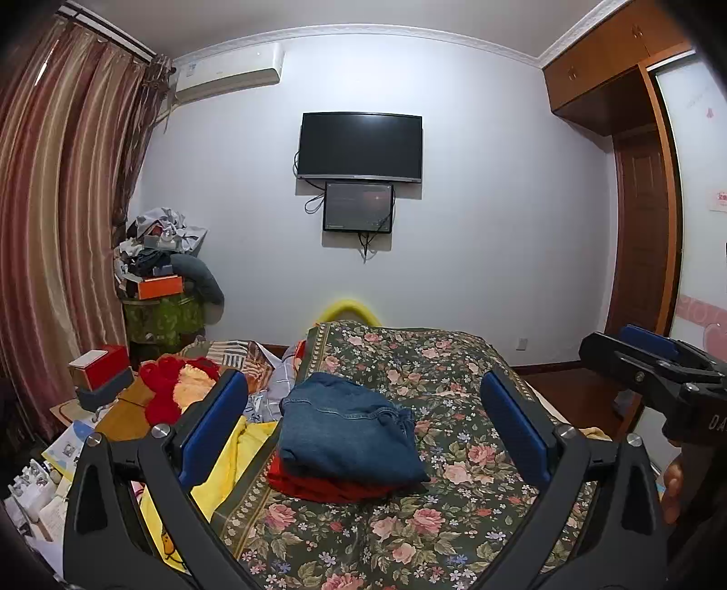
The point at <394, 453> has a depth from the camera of 40 cm.
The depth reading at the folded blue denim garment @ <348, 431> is 42 cm.
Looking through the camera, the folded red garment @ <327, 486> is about 37 cm away.
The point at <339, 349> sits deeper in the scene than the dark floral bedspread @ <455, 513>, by 55 cm.
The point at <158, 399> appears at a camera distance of 50 cm.
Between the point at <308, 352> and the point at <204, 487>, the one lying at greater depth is the point at <308, 352>.
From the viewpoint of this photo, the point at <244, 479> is 36 cm away.
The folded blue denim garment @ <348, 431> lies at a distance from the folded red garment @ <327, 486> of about 10 cm.
